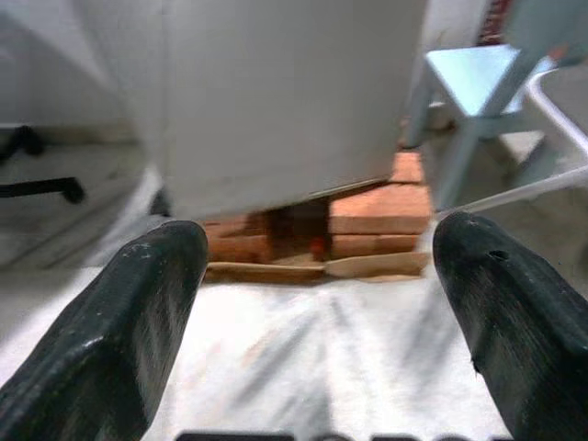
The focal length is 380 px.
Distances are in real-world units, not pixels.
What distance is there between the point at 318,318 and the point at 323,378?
131 mm

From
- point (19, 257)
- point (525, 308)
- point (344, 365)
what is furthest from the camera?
point (19, 257)

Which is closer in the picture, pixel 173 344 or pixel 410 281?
pixel 173 344

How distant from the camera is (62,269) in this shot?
3.153 feet

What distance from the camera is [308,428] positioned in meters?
0.72

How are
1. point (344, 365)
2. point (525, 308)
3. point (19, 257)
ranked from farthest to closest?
1. point (19, 257)
2. point (344, 365)
3. point (525, 308)

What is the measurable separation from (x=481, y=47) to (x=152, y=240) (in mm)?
1153

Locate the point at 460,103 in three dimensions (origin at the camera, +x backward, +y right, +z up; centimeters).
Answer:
(-82.5, 36.6, 26.7)

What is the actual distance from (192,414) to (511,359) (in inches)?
31.68

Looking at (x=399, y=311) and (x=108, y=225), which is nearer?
(x=399, y=311)

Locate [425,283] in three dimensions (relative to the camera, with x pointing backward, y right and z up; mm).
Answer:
(-898, 312, -144)

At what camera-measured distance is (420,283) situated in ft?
2.95

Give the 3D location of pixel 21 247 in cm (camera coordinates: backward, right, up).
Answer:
(-101.9, -74.9, -6.5)

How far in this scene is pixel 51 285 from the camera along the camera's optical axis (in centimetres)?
93.2

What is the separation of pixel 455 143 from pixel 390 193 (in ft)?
0.67

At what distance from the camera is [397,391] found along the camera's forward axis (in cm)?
75.4

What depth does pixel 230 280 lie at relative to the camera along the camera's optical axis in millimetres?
925

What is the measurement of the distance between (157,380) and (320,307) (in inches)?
32.15

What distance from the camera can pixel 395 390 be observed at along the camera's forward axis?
755 mm

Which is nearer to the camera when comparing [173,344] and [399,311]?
[173,344]

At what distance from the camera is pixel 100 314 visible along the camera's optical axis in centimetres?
6.0

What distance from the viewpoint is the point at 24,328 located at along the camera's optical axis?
0.86 metres

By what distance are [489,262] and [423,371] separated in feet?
2.61
